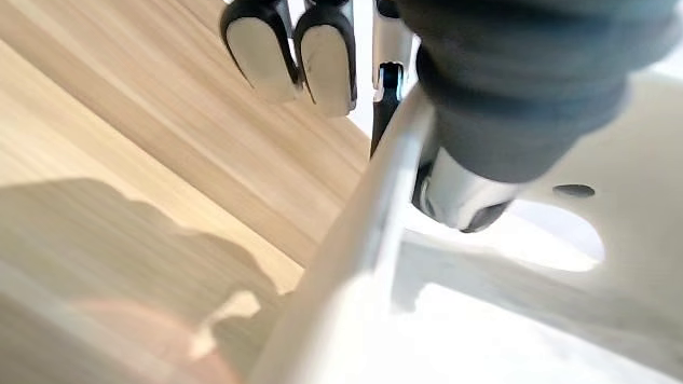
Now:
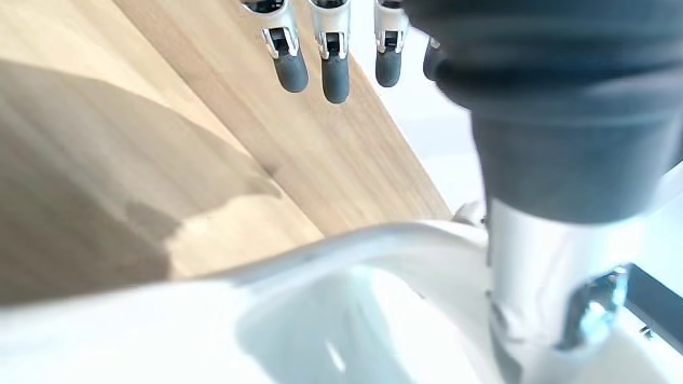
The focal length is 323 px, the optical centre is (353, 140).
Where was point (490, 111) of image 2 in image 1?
on the gripper
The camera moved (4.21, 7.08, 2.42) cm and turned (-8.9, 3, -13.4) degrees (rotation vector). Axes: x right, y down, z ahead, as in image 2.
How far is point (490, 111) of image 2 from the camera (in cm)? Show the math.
In image 1: it moves with the camera, so can't triangulate
Estimated depth ≈ 5.6 cm
